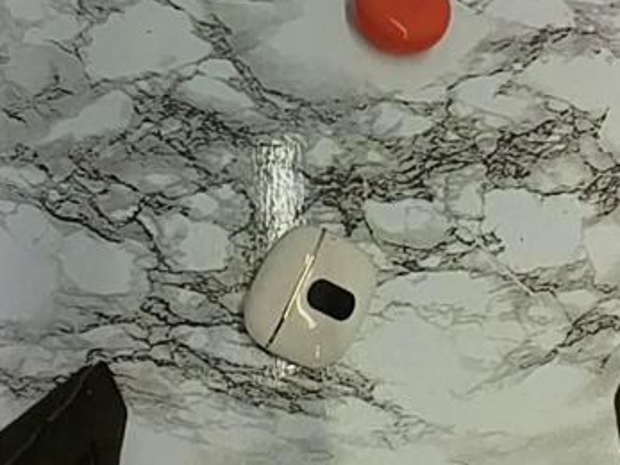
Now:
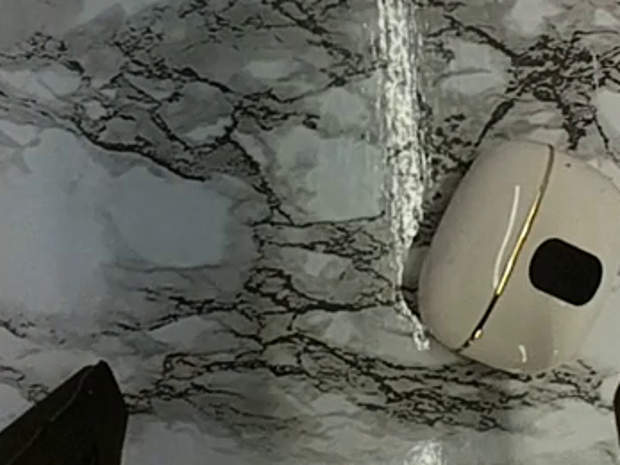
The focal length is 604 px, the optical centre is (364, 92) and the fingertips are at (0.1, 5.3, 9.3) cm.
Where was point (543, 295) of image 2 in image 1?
[316, 313]
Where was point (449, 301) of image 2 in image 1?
[259, 317]
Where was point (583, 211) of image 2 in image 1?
[342, 266]
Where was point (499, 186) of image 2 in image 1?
[290, 249]
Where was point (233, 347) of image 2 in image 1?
[131, 346]
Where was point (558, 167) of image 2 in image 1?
[326, 239]
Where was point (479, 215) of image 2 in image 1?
[278, 265]
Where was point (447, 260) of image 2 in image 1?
[259, 293]
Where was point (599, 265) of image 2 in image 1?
[353, 297]
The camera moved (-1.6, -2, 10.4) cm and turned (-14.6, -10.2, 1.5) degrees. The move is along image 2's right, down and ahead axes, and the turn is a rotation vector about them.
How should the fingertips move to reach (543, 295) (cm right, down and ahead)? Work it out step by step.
In image 1: (316, 313)
Lens distortion: noticeable, but triangulation still works here
Without the rotation = (316, 313) rotated by (14.6, 10.2, -1.5) degrees = (428, 150)
Parallax in y = 150 - 295 = -145 px
Pixels from centre = 150 - 92 = 58 px
Depth = (focal length * move down - pixels from centre * move ahead) / parallax = (604 * (-2) - 58 * 10.4) / (-145) = (-1208 - 603.2) / (-145) = -1811.2 / (-145) = 12.5 cm
Right of the camera ≈ 4.0 cm
Down from the camera ≈ 4.5 cm
From the fingertips = (right, down, depth) - fingertips = (4.0, 4.5, 12.5) - (0.1, 5.3, 9.3) = (3.9, -0.8, 3.2) cm
Between the fingers? no
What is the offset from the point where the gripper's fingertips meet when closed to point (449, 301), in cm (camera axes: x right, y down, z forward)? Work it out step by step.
In image 1: (259, 317)
Lens distortion: noticeable, but triangulation still works here
Without the rotation = (259, 317) rotated by (14.6, 10.2, -1.5) degrees = (375, 153)
Parallax in y = 153 - 301 = -148 px
Pixels from centre = 153 - 92 = 61 px
Depth = (focal length * move down - pixels from centre * move ahead) / parallax = (604 * (-2) - 61 * 10.4) / (-148) = (-1208 - 634.4) / (-148) = -1842.4 / (-148) = 12.4 cm
Right of the camera ≈ 1.8 cm
Down from the camera ≈ 4.5 cm
From the fingertips = (right, down, depth) - fingertips = (1.8, 4.5, 12.4) - (0.1, 5.3, 9.3) = (1.7, -0.8, 3.1) cm
Between the fingers? no
